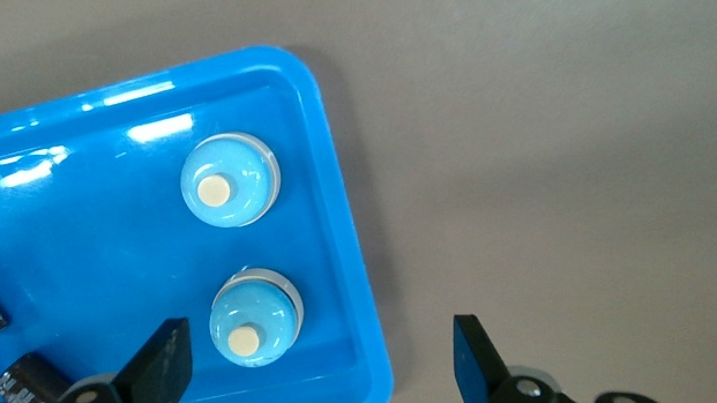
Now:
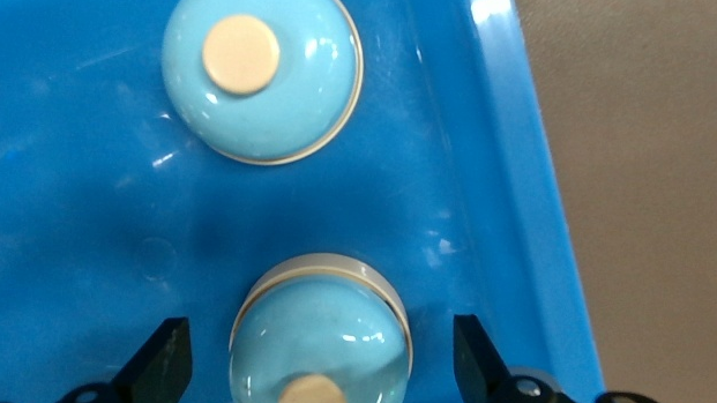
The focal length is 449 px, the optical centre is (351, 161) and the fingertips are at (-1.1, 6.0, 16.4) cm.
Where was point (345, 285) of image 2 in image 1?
[264, 286]
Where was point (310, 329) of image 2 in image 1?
[245, 305]
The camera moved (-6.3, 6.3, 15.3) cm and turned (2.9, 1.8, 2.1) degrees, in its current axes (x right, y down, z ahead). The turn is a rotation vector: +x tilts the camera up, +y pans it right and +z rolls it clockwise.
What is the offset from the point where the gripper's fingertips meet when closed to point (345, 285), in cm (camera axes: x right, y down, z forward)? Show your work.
In image 1: (264, 286)
Lens distortion: small
With the camera's turn undone = (264, 286) rotated by (-2.9, -1.8, -2.1) degrees = (253, 315)
Parallax in x = 253 - 345 = -92 px
Pixels from centre = 253 - 351 = -98 px
Depth = (focal length * move right - pixels from centre * move ahead) / parallax = (449 * (-6.3) - (-98) * 15.3) / (-92) = (-2828.7 - (-1499.4)) / (-92) = -1329.3 / (-92) = 14.4 cm
Right of the camera = (x - centre x) * depth / focal length = (345 - 351) * 14.4 / 449 = -0.2 cm
Down from the camera = (y - centre y) * depth / focal length = (285 - 161) * 14.4 / 449 = 4.0 cm
From the fingertips = (right, down, depth) - fingertips = (-0.2, 4.0, 14.4) - (-1.1, 6.0, 16.4) = (0.9, -2.0, -2.0) cm
Between the fingers? no
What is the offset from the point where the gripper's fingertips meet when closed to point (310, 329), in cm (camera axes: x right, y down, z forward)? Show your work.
In image 1: (245, 305)
Lens distortion: small
With the camera's turn undone = (245, 305) rotated by (-2.9, -1.8, -2.1) degrees = (234, 336)
Parallax in x = 234 - 310 = -76 px
Pixels from centre = 234 - 351 = -117 px
Depth = (focal length * move right - pixels from centre * move ahead) / parallax = (449 * (-6.3) - (-117) * 15.3) / (-76) = (-2828.7 - (-1790.1)) / (-76) = -1038.6 / (-76) = 13.7 cm
Right of the camera = (x - centre x) * depth / focal length = (310 - 351) * 13.7 / 449 = -1.3 cm
Down from the camera = (y - centre y) * depth / focal length = (329 - 161) * 13.7 / 449 = 5.1 cm
From the fingertips = (right, down, depth) - fingertips = (-1.3, 5.1, 13.7) - (-1.1, 6.0, 16.4) = (-0.2, -0.9, -2.7) cm
Between the fingers? maybe
